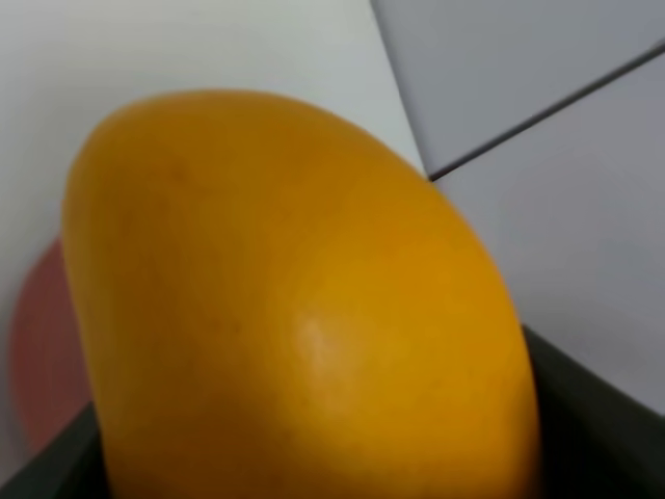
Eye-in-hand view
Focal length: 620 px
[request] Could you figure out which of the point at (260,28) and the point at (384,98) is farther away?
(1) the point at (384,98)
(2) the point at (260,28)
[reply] 1
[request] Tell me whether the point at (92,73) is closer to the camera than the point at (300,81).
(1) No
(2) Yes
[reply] 2
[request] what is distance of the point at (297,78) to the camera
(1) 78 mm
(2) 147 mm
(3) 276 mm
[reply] 3
